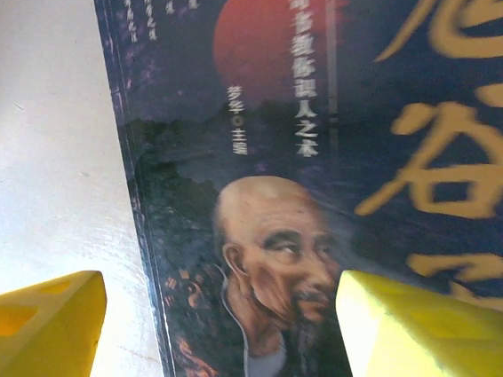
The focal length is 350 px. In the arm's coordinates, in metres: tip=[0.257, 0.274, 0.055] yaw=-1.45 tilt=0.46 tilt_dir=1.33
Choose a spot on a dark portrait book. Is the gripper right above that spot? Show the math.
Dark portrait book: pixel (308, 97)
Where the gripper would land: (255, 243)
Error right in the picture ≈ 0.014 m
Error up in the picture ≈ 0.050 m
Picture right, in the arm's axes = (cos(yaw), sin(yaw)) = (cos(-1.45), sin(-1.45)) = (0.121, -0.993)
Picture up, in the arm's axes = (-sin(yaw), cos(yaw)) = (0.993, 0.121)
Move = error right * picture right + error up * picture up = 0.014 * (0.121, -0.993) + 0.050 * (0.993, 0.121) = (0.051, -0.008) m
Goal = tip + move = (0.257, 0.274) + (0.051, -0.008) = (0.308, 0.266) m
Distance to move = sqrt(0.051^2 + (-0.008)^2) = 0.052 m
Lined up (within 0.02 m)? 0.052 >= 0.02, so no
